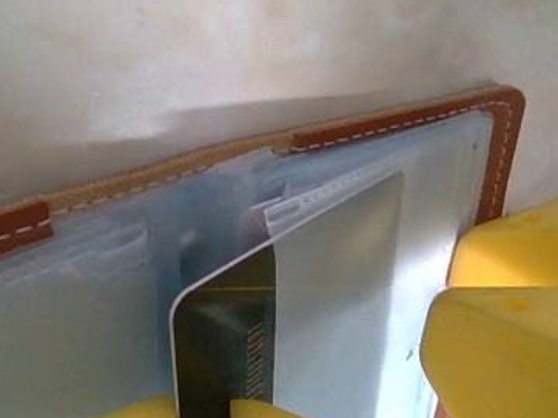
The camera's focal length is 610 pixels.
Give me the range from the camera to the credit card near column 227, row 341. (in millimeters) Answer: The camera is 89 millimeters from the credit card near column 227, row 341.
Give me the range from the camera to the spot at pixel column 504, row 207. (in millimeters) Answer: The camera is 153 millimeters from the spot at pixel column 504, row 207.
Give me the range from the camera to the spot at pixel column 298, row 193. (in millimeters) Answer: The camera is 99 millimeters from the spot at pixel column 298, row 193.
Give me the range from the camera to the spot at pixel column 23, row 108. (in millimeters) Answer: The camera is 76 millimeters from the spot at pixel column 23, row 108.
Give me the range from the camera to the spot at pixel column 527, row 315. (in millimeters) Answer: The camera is 91 millimeters from the spot at pixel column 527, row 315.
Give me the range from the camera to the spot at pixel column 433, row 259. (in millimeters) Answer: The camera is 134 millimeters from the spot at pixel column 433, row 259.
